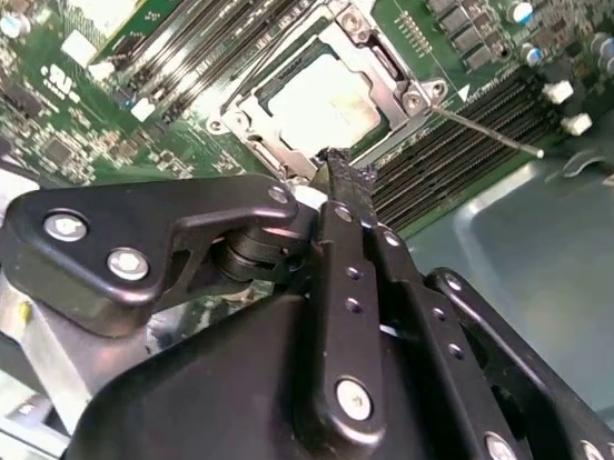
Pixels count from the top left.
The distance from the camera to the green circuit board at pixel (175, 139) is 0.223 metres.
From the camera's viewpoint, the farther of the spot at pixel (284, 316) and the silvery square-frame cpu cover at pixel (388, 61) is the silvery square-frame cpu cover at pixel (388, 61).
From the viewpoint of this photo, the spot at pixel (21, 20) is 0.190 metres away.
Of the grey square cpu at pixel (324, 100) and the spot at pixel (0, 263), the one nearer the lens is the spot at pixel (0, 263).
By my estimate, the spot at pixel (233, 58) is 0.197 metres from the camera.
